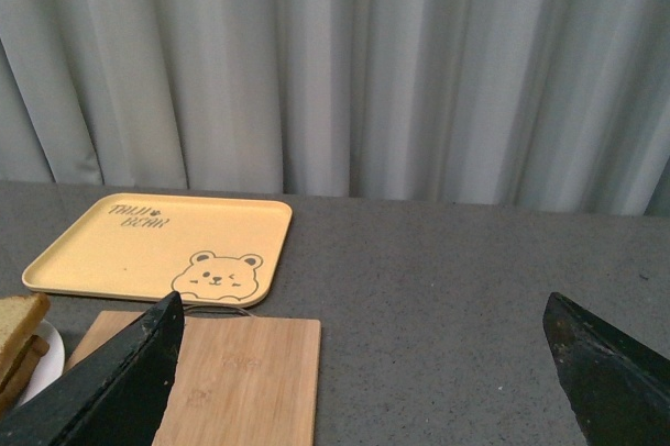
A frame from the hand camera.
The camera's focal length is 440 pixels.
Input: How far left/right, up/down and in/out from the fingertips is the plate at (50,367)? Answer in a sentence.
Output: Shift 25.7 cm to the left, 26.2 cm down and 19.6 cm forward.
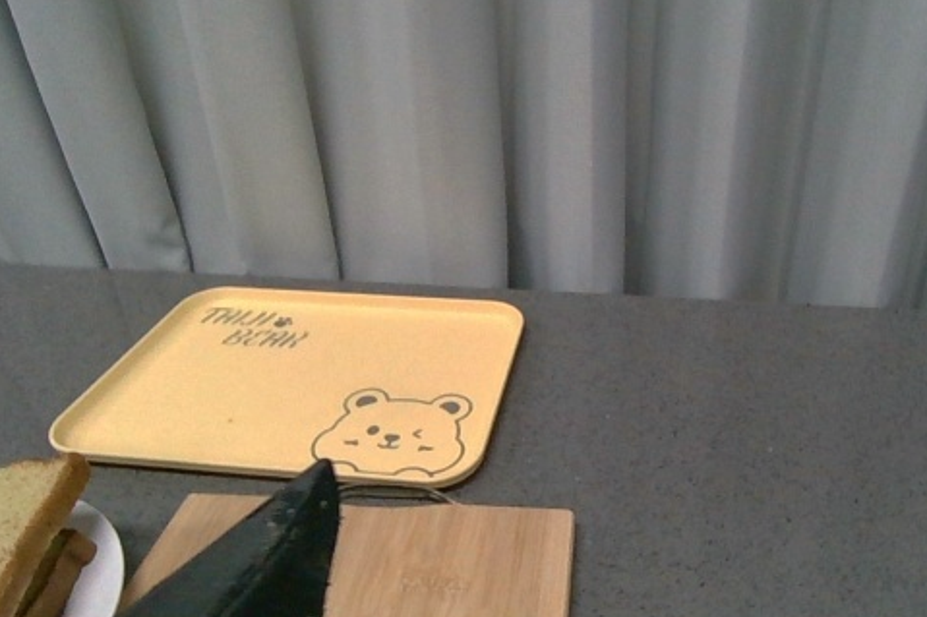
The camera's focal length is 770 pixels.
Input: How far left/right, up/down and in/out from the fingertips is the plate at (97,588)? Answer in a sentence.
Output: Shift 25.8 cm to the left, 26.1 cm down and 19.8 cm forward.
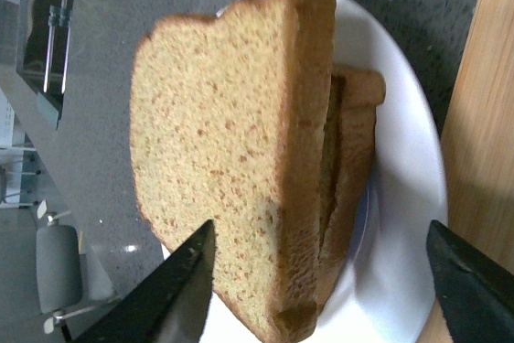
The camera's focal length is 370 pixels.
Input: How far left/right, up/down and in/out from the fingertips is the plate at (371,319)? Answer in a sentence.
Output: Shift 2.4 cm to the right, 4.9 cm down and 0.6 cm forward.
